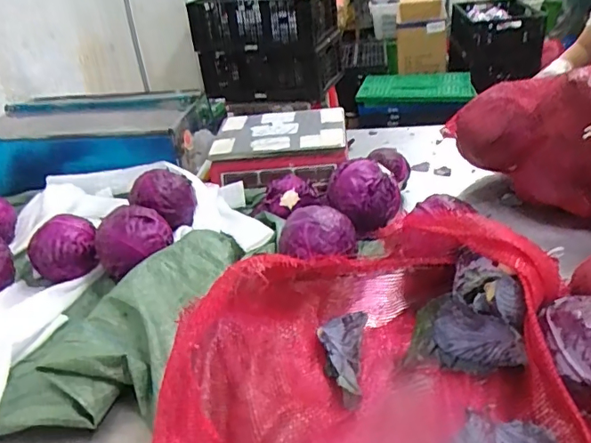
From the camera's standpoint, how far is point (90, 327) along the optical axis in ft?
2.560

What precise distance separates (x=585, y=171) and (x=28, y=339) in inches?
38.47

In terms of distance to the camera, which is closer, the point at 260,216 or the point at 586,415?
the point at 586,415

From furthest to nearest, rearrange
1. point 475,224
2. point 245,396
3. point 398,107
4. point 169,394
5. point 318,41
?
1. point 398,107
2. point 318,41
3. point 475,224
4. point 245,396
5. point 169,394

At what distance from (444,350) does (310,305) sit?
0.680ft

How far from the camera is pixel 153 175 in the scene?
1013 millimetres

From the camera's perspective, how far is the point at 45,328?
32.64 inches

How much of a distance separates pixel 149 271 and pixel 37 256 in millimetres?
237

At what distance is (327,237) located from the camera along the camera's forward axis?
81.5 cm

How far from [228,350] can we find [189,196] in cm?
41.6

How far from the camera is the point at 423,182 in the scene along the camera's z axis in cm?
117.6

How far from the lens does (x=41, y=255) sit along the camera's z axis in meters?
0.939

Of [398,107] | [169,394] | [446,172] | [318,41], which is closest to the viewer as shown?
[169,394]

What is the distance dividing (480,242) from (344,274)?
0.691 feet

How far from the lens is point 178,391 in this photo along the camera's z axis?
1.851 feet

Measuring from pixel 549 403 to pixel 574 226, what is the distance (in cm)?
49.0

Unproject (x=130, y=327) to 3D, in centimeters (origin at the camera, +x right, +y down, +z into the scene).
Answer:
(-24.8, 16.0, 77.7)

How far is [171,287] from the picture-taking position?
2.791 ft

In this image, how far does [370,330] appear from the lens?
76.5 centimetres

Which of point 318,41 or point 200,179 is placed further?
point 318,41

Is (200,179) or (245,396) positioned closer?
(245,396)

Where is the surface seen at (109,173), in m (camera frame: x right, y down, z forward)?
(-0.426, -0.109, 1.187)

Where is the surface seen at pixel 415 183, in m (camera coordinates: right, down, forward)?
(0.271, -0.086, 1.168)
